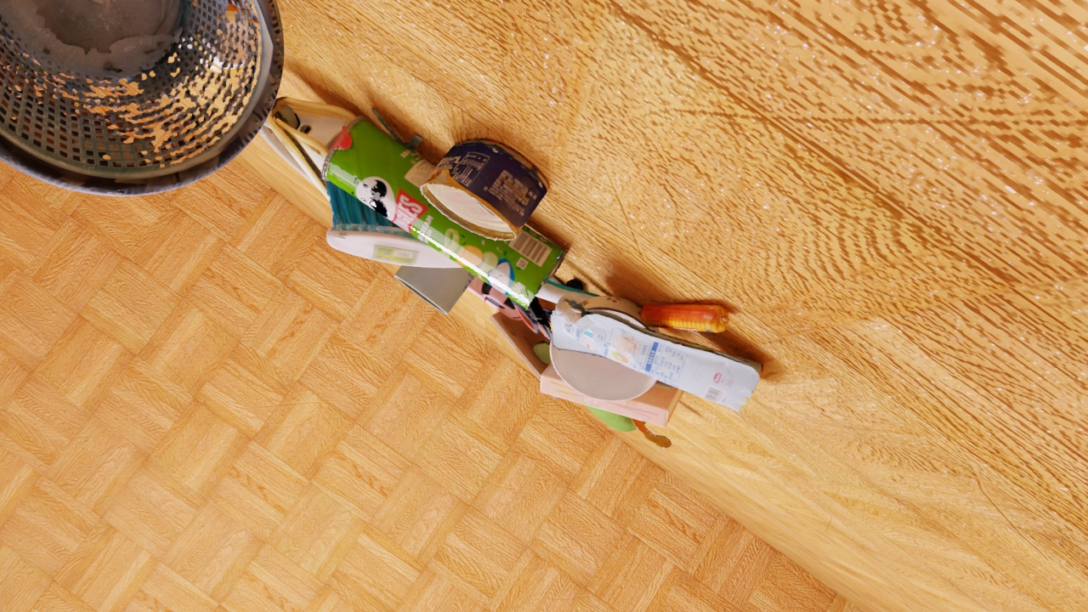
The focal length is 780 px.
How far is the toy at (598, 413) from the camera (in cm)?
113.4
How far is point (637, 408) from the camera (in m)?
0.92
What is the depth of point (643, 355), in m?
0.68
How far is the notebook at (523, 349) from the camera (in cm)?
116.4
